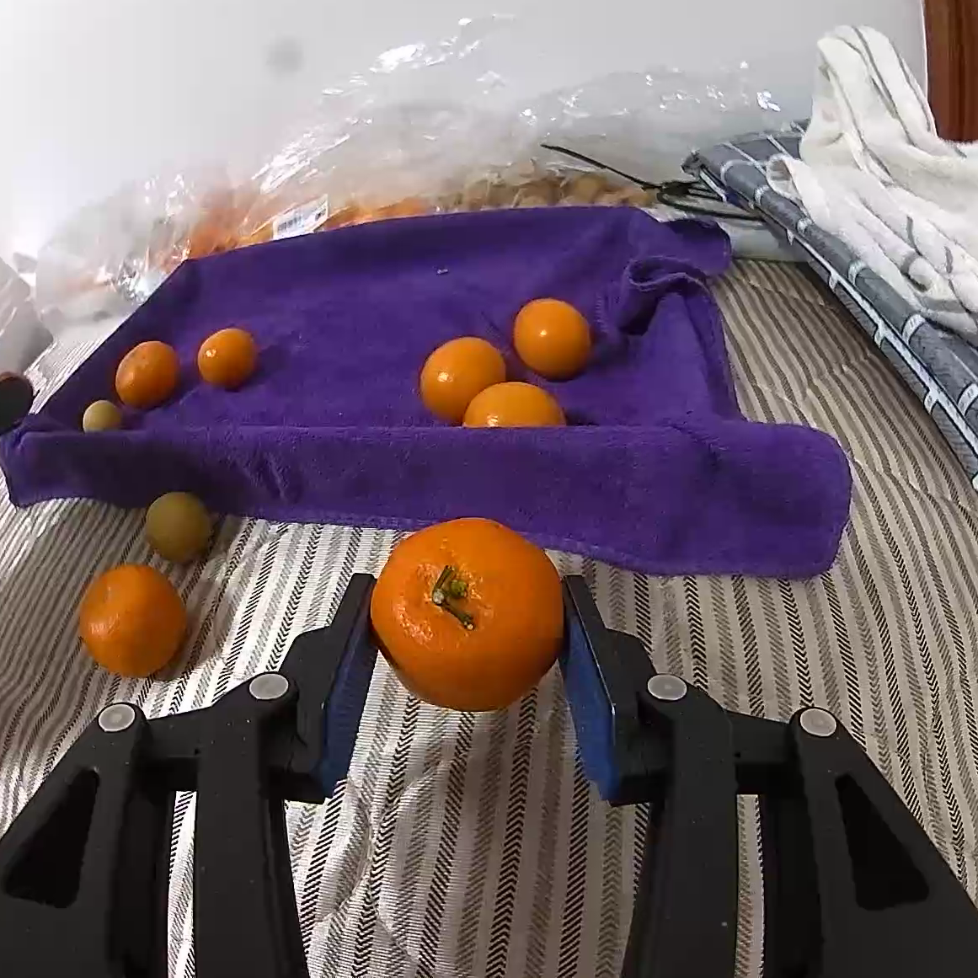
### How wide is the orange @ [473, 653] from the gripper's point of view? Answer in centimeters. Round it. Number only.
4

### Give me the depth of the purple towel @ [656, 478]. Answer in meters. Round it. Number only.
0.14

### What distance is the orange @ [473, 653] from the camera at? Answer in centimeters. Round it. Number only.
9

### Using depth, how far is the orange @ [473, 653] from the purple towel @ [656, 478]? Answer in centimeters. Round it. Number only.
8

